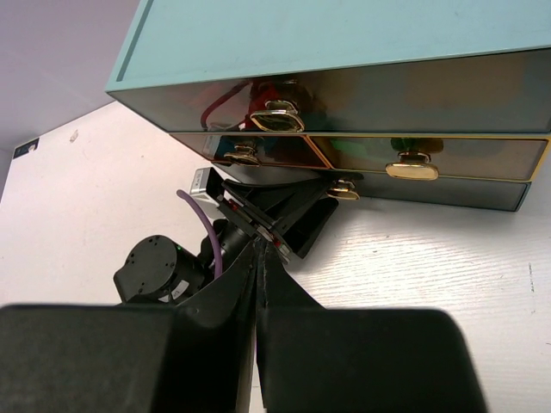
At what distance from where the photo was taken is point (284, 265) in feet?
1.387

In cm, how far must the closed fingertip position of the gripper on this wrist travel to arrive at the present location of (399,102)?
12.7

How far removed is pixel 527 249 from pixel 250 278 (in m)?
0.322

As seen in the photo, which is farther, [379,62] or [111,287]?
[111,287]

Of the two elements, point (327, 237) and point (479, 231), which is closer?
point (479, 231)

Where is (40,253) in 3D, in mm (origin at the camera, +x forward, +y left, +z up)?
(691, 488, -87)

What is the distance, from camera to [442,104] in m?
0.192

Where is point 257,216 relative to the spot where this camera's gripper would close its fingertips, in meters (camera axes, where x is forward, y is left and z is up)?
(0.203, 0.012, 0.012)

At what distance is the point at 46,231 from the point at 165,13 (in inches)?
23.79

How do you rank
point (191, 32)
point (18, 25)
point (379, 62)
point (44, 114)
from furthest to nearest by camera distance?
point (44, 114), point (18, 25), point (191, 32), point (379, 62)

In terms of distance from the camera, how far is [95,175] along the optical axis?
2.226 ft

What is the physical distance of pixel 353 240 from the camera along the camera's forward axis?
0.393 meters

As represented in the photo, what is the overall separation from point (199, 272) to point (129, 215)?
0.325 meters

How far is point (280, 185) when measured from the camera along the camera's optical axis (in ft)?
1.246

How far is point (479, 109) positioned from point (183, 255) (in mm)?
251

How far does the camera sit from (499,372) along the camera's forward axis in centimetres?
29.3

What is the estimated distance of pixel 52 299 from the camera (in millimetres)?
624

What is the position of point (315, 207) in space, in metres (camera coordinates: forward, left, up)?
(0.397, -0.047, 0.005)

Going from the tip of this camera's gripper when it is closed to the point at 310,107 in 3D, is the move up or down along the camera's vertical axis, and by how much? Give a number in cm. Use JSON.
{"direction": "up", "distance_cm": 8.9}

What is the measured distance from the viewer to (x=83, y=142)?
743 mm

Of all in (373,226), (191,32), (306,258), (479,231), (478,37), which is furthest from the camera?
(306,258)

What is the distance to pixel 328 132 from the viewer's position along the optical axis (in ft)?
0.856

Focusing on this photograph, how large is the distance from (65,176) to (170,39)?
0.596 meters

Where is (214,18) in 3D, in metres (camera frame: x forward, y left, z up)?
(0.256, 0.047, 0.148)

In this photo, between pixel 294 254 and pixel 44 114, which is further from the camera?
pixel 44 114

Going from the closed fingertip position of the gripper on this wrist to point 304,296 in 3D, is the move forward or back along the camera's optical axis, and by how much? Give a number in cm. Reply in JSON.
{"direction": "back", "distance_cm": 6.3}

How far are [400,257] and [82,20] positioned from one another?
2.008ft
